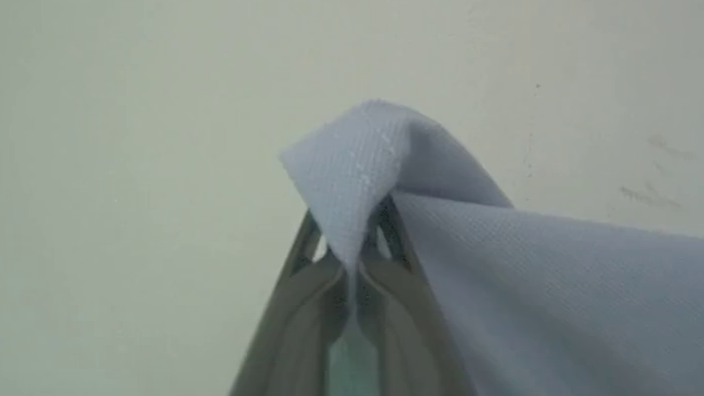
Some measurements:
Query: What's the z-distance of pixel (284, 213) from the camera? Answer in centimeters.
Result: Around 25.6 centimeters.
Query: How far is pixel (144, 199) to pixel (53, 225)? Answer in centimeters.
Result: ~5.6 centimeters
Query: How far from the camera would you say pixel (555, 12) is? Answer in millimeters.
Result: It's 208 millimeters away.
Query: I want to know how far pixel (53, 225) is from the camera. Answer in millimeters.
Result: Maybe 275 millimeters.
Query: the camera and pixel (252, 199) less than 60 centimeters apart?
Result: Yes
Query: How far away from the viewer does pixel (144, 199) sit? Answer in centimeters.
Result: I'd say 26.5 centimeters.
